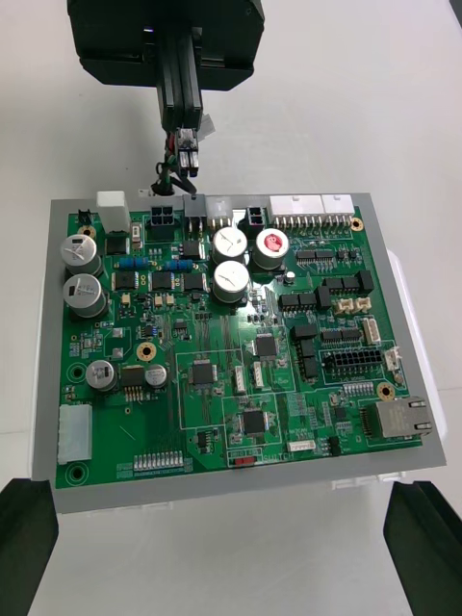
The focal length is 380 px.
Input: Judging from the image, how far is the surface at 420,414 from the surface at 397,190, in cm? A rough figure will do.
Output: about 35 centimeters
Input: The surface at 284,39 and the surface at 200,440: which of them is farther from the lens?
Output: the surface at 284,39
Input: The surface at 208,369 and the surface at 393,359: distance, in cm? A rough figure will do.
Output: about 9 centimeters
Input: How much farther than the surface at 208,369 is the surface at 397,190 from the camera, in cm? A rough figure will do.
Output: about 26 centimeters
Input: Depth estimate for the surface at 393,359, please. (in cm) A rough figure will do.
Output: about 19 centimeters
Input: How distant is the surface at 200,440 from the surface at 284,39, in cm? A rough figure will do.
Output: about 57 centimeters
